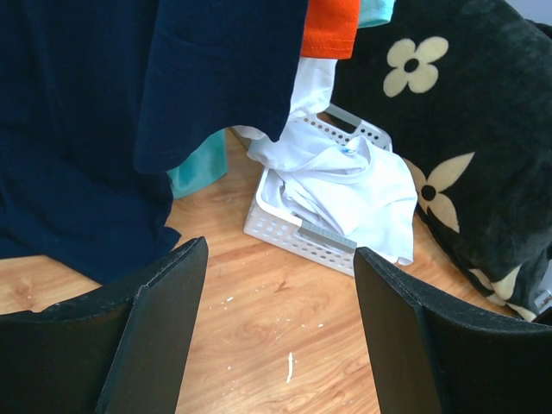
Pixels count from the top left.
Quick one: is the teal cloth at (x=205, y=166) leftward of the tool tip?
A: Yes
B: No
A
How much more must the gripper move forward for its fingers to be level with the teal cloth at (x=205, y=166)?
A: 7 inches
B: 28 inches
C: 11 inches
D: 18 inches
C
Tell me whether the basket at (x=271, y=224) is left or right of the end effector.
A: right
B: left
B
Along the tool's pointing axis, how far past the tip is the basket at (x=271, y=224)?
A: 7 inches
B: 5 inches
A
